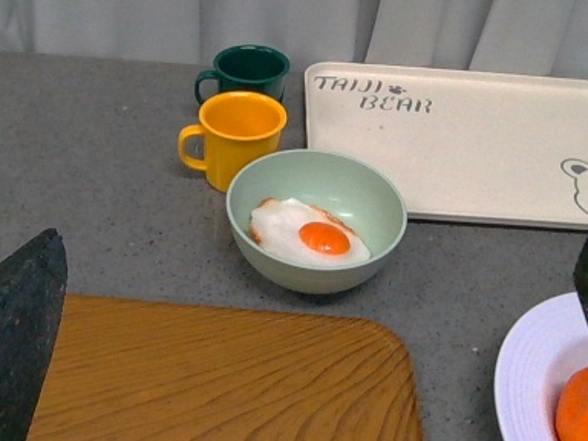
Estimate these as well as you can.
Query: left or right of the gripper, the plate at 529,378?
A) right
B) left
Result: A) right
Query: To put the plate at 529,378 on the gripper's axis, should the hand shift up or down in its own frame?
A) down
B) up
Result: A) down
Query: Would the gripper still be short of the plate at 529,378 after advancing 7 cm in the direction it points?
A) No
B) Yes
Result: B) Yes
